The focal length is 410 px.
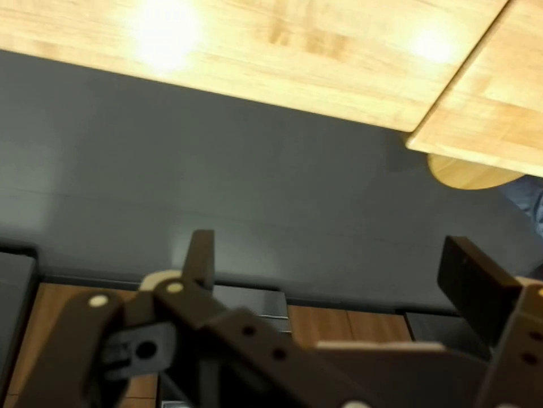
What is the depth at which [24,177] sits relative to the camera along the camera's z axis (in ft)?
5.420

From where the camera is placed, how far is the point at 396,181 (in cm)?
189.8

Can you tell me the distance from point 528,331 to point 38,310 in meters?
2.369

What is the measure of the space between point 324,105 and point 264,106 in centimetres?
105.1

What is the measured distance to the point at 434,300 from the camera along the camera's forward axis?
2.801 meters

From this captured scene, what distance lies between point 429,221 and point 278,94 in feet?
6.093

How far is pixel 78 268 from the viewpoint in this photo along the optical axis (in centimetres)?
215.0

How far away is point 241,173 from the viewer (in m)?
1.757

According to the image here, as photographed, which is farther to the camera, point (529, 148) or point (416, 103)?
point (529, 148)

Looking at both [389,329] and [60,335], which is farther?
[389,329]

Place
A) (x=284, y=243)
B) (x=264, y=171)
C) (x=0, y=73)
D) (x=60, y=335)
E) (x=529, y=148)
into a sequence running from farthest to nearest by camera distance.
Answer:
(x=284, y=243) → (x=264, y=171) → (x=0, y=73) → (x=529, y=148) → (x=60, y=335)

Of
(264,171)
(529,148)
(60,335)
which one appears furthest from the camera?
(264,171)

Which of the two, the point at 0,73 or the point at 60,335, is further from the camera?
the point at 0,73

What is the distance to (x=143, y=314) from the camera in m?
0.108

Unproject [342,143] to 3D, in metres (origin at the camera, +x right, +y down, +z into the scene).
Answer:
(0.286, -0.244, 1.692)

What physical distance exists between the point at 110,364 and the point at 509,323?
95 millimetres

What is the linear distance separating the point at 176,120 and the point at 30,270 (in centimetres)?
107.1

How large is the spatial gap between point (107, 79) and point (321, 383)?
4.857 ft

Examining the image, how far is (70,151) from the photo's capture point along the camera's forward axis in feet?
5.179

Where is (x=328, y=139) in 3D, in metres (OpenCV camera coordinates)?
(0.226, -0.257, 1.669)

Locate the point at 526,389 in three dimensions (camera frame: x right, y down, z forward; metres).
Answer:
(0.045, 0.033, 0.075)

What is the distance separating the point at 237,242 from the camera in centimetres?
212.5

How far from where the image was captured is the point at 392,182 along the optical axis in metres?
1.902
